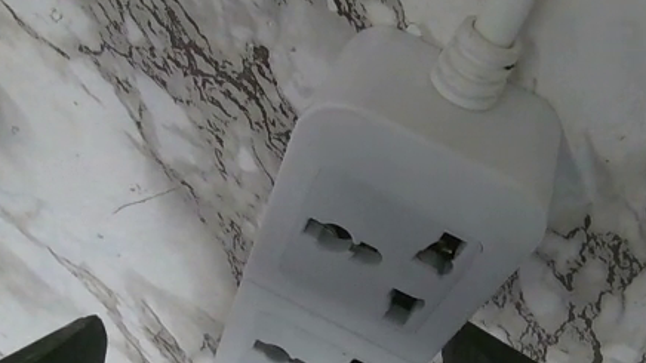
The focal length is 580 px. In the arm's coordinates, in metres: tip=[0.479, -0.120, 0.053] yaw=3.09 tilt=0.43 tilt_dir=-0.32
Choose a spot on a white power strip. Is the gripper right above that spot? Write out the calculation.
White power strip: at (411, 197)
Where the gripper would land: (274, 332)
Offset right in the image ≈ 0.029 m
Offset up in the image ≈ 0.053 m
Image right, in the arm's axes = (cos(yaw), sin(yaw)) = (cos(3.09), sin(3.09)) = (-0.999, 0.052)
Image up, in the arm's axes = (-sin(yaw), cos(yaw)) = (-0.052, -0.999)
Move = offset right * image right + offset up * image up = 0.029 * (-0.999, 0.052) + 0.053 * (-0.052, -0.999) = (-0.032, -0.051) m
New position = tip + move = (0.479, -0.120) + (-0.032, -0.051) = (0.447, -0.171) m
Length of the move = sqrt((-0.032)^2 + (-0.051)^2) = 0.060 m
Lined up (within 0.02 m)? 0.060 >= 0.02, so no
